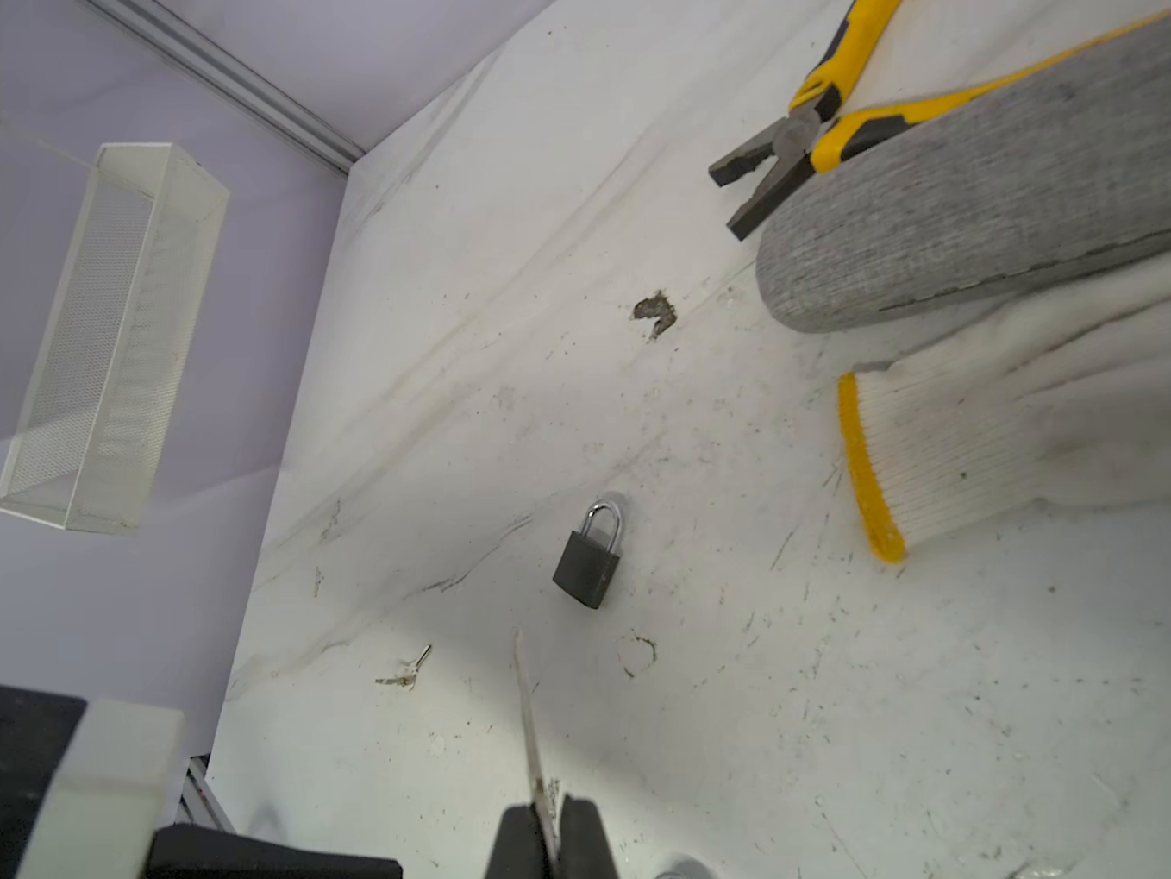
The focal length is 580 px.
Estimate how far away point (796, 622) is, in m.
0.229
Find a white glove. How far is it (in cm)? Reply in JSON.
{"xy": [1070, 421], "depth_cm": 17.2}
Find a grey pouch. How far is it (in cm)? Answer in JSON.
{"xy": [1070, 179], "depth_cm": 16.6}
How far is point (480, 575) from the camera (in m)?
0.376
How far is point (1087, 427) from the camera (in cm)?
17.1
